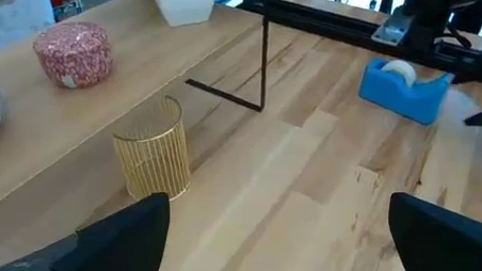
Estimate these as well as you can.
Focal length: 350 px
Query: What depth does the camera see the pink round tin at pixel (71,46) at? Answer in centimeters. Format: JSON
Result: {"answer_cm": 29.5}
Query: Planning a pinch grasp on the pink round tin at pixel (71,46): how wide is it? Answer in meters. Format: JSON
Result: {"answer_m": 0.061}
